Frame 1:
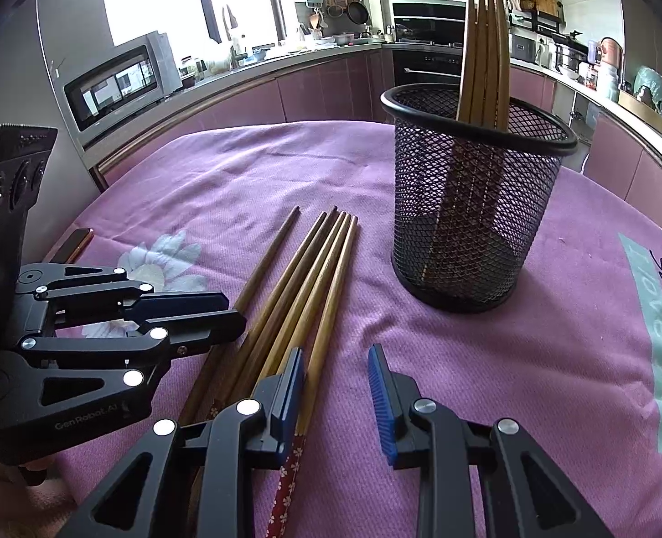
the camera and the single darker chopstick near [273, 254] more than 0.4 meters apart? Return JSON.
{"result": false}

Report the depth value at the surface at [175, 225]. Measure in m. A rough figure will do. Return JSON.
{"result_m": 0.23}

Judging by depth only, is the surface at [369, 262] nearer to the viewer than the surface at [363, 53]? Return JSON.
{"result": true}

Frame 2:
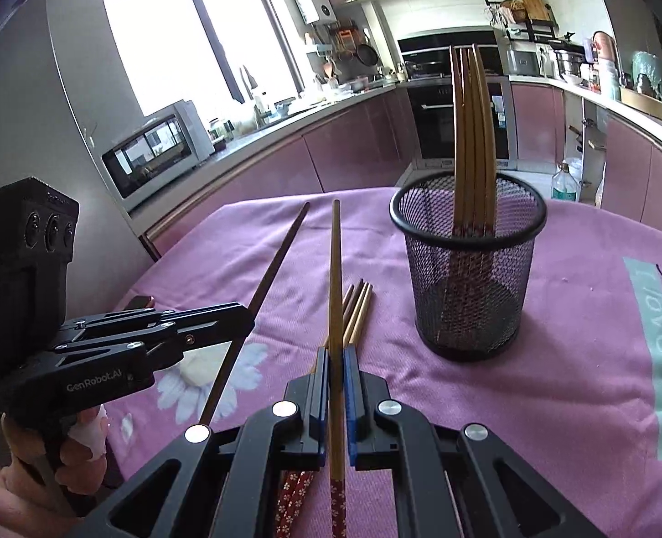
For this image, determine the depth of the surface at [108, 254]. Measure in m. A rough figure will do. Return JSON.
{"result_m": 0.41}

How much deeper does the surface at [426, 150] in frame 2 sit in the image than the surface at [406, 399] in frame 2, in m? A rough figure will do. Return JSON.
{"result_m": 1.96}

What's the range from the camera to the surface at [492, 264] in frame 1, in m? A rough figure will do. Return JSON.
{"result_m": 0.11}

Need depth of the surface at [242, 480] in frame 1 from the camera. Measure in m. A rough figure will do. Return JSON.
{"result_m": 0.05}

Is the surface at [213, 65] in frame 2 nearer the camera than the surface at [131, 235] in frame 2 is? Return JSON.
{"result": false}

